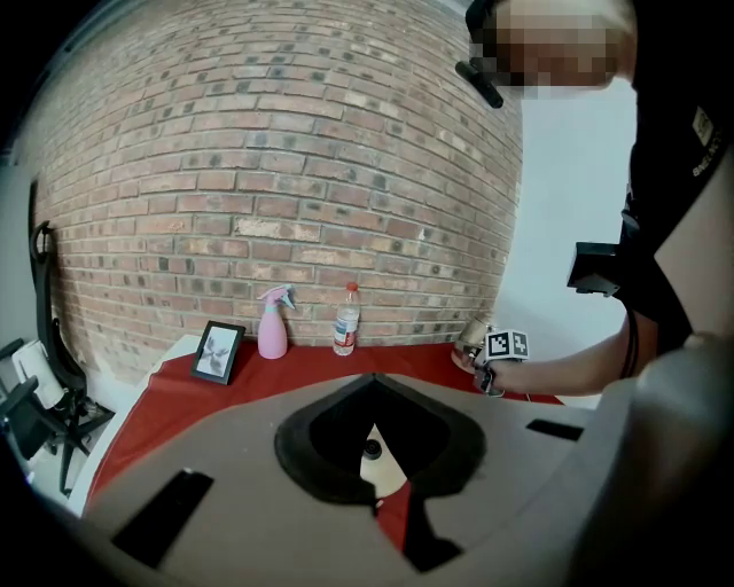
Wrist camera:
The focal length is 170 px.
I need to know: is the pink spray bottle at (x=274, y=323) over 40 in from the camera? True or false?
false
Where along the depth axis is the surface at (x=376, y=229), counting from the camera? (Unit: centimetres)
Looks like 49.0 cm.
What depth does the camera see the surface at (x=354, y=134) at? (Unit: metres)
Roughly 0.377 m.
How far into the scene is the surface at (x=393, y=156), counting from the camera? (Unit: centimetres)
The camera is 42.7 cm from the surface at (x=393, y=156).
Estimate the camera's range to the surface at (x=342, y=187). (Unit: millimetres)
About 422 mm.
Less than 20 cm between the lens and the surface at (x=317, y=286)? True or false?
false
